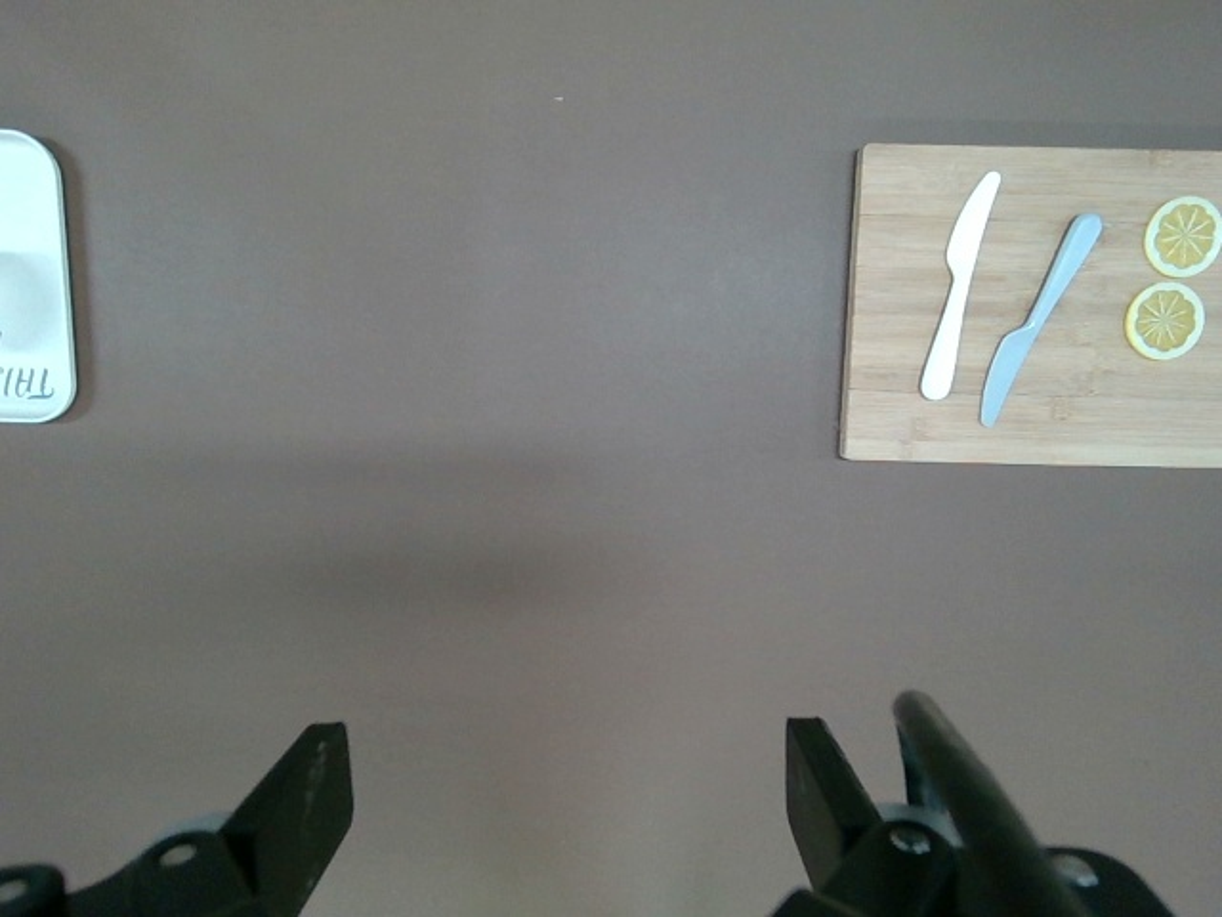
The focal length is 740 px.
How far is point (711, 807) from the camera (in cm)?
63.2
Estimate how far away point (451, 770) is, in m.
0.629
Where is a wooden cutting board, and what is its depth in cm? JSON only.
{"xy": [1093, 402], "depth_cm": 57.1}
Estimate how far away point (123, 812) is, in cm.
63.5
